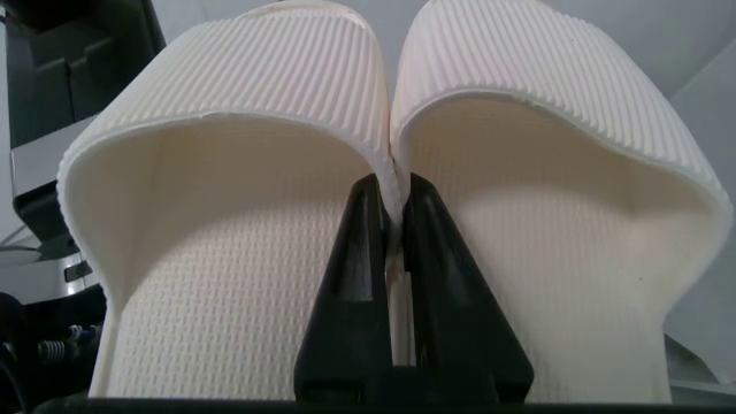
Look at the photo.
The point at (538, 144) sits 13 centimetres from the camera.
The point at (163, 158) has a depth from the camera of 14 centimetres.
When the point at (47, 100) and the point at (489, 68) are compared by distance to the camera, the closer is the point at (489, 68).
Checking the point at (400, 239) against the point at (269, 32), the farther from the camera turns out to be the point at (269, 32).
